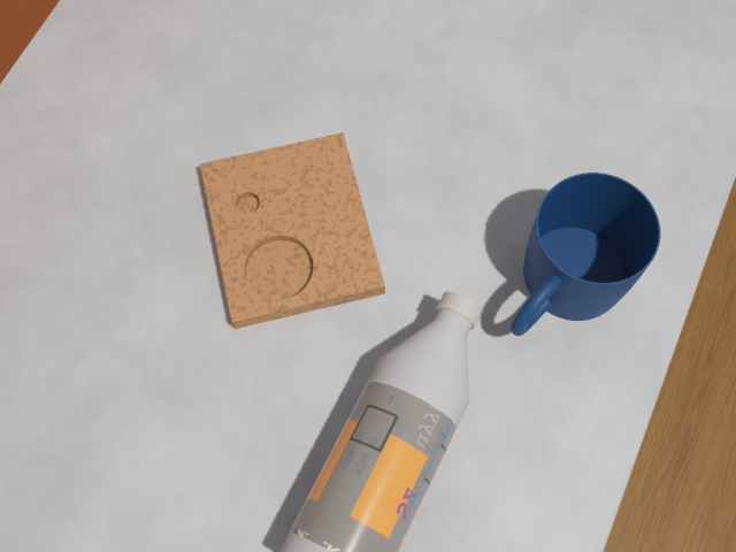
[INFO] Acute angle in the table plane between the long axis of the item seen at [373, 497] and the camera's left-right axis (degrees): 63
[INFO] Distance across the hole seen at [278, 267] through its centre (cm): 5.1
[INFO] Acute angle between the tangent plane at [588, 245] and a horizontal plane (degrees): 0
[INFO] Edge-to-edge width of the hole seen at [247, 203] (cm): 1.9
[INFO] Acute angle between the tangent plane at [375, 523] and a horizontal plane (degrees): 26
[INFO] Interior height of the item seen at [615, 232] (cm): 8.1
